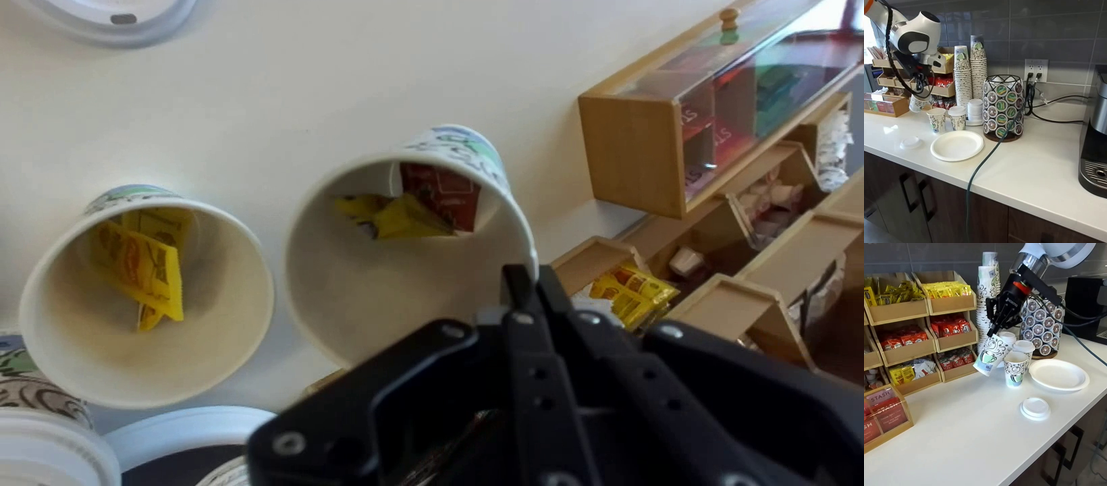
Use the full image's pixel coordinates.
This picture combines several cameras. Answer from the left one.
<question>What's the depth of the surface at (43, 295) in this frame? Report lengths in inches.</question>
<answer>approximately 7.3 inches</answer>
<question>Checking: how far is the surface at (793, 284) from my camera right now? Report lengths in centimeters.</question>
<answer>approximately 42.8 centimeters</answer>
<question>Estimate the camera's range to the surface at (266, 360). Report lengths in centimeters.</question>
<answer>approximately 35.2 centimeters</answer>
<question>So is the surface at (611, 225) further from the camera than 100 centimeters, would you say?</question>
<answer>no</answer>
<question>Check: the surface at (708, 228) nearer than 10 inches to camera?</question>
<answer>no</answer>
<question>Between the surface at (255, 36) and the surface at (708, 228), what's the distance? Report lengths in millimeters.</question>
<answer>approximately 540 millimeters</answer>
